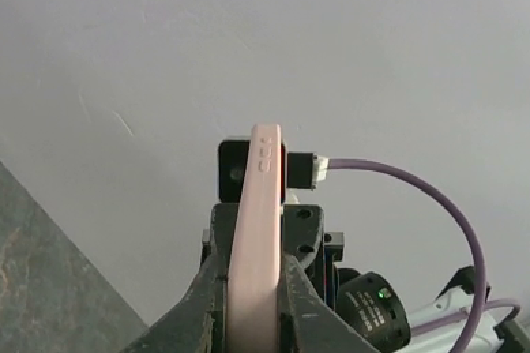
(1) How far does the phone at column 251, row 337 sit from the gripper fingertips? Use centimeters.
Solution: 4.0 centimeters.
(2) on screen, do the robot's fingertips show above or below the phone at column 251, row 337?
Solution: Above.
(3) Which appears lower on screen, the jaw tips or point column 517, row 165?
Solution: The jaw tips.
